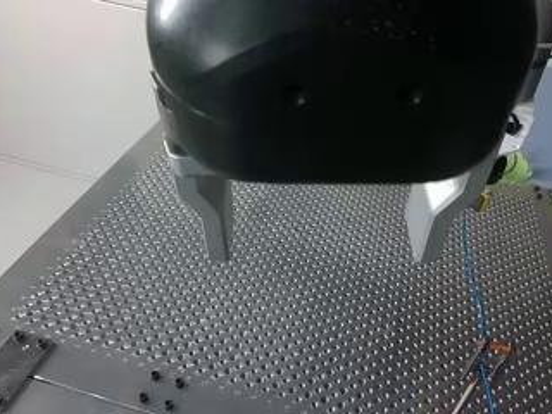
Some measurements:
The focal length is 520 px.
Operator: The surface at (137,319) and the surface at (163,176): which is further from the camera?
[A] the surface at (137,319)
[B] the surface at (163,176)
Robot: B
Operator: How far does the camera sit from the surface at (309,344)?
[A] 0.166 m
[B] 0.334 m
[C] 0.674 m
[D] 1.359 m
Robot: C
Operator: What's the z-distance of the surface at (37,116) from the camera?
[A] 5.148 m
[B] 8.259 m
[C] 3.209 m
[D] 2.000 m
Robot: D
Operator: How far into the scene is the surface at (437,333), counting from the camera?
[A] 0.716 m
[B] 0.455 m
[C] 0.184 m
[D] 0.290 m
Robot: A
Operator: Not the pixel distance, the real one: how far is the surface at (137,319) from the surface at (163,176)?
[A] 0.330 m
[B] 0.641 m
[C] 1.247 m
Robot: A
